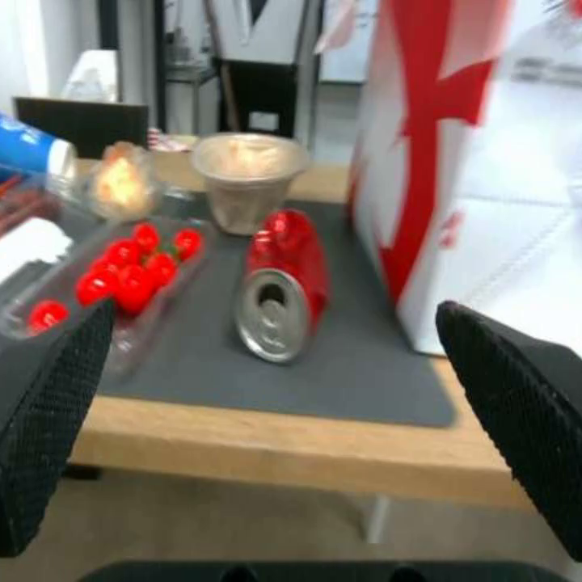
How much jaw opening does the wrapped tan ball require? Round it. approx. 8 centimeters
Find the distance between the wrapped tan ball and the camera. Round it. approx. 48 centimeters
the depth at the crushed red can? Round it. approx. 28 centimeters
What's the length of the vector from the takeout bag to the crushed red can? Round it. approx. 16 centimeters
